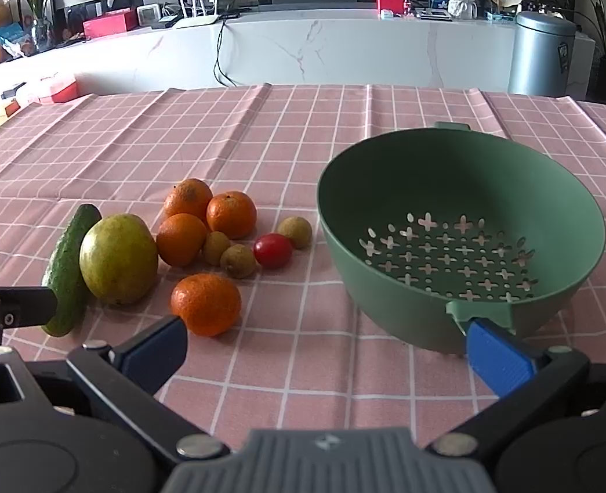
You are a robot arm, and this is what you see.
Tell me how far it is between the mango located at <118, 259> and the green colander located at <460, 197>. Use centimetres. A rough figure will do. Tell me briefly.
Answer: Close to 28 cm.
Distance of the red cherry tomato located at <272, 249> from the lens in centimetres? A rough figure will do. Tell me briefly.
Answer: Approximately 33 cm.
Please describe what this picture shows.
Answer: The picture shows an assortment of produce and a green perforated container on a pink checked tablecloth, with parts of a gripper visible in the foreground.
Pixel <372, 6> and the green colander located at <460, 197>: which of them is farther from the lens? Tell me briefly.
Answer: Pixel <372, 6> is the farther one.
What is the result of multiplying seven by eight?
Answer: Seven multiplied by eight equals fifty-six.
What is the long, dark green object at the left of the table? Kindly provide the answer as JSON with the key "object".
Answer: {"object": "cucumber"}
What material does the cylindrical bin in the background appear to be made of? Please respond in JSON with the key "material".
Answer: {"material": "metal"}
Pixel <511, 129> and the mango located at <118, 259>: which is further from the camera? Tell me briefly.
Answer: It would be pixel <511, 129>.
